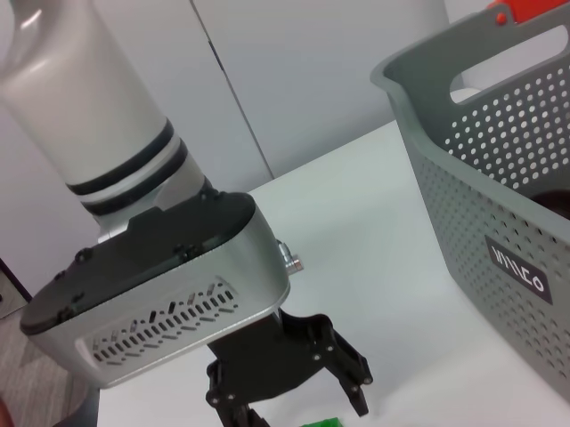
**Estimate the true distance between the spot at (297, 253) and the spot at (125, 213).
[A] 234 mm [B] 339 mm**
B

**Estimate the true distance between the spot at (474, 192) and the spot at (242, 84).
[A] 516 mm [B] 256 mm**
A

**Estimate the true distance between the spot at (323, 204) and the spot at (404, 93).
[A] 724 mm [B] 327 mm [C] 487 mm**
B

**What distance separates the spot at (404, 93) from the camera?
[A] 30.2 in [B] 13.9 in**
B

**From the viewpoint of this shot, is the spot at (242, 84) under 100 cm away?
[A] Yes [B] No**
A

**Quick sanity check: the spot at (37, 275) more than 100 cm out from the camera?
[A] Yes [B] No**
B

